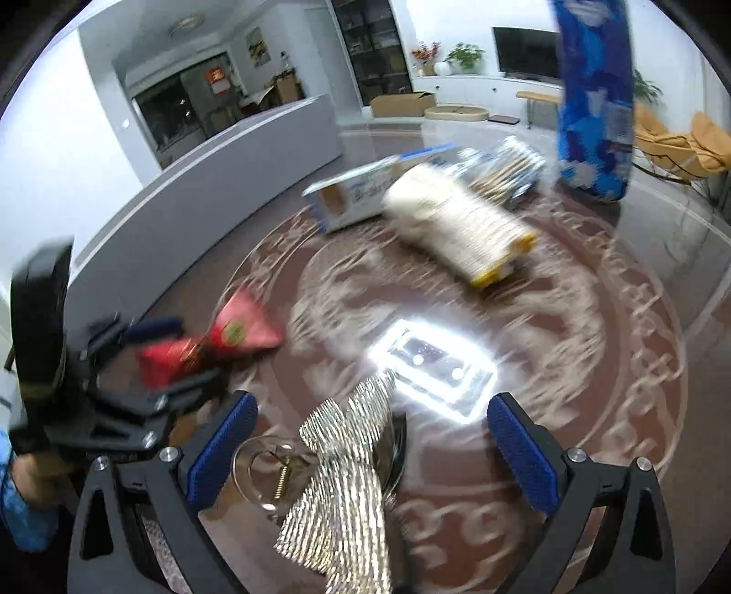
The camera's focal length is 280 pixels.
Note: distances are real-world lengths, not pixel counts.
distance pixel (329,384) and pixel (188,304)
6.9 in
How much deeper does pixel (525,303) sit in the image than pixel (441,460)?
1.4 in
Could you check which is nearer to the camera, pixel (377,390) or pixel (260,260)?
pixel (377,390)
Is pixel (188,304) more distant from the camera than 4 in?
yes
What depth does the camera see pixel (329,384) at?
5.6 in
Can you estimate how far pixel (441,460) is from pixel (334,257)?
6.2 in
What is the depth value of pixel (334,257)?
8.2 in
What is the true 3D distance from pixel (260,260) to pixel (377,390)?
6.7 in
